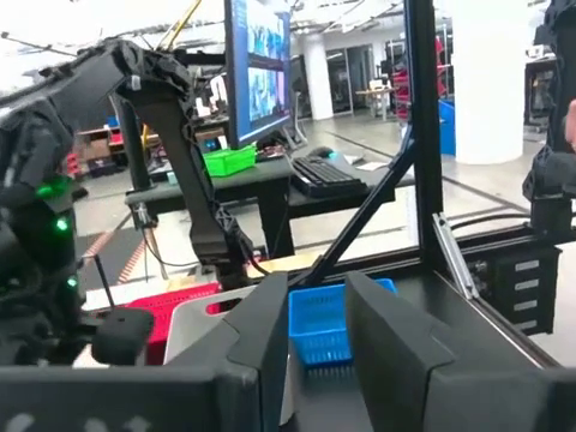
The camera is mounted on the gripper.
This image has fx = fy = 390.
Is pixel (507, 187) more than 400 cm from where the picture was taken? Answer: No
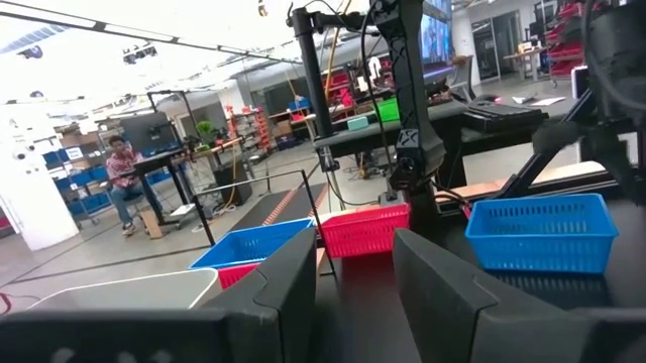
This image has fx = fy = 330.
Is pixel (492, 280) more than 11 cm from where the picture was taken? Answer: No
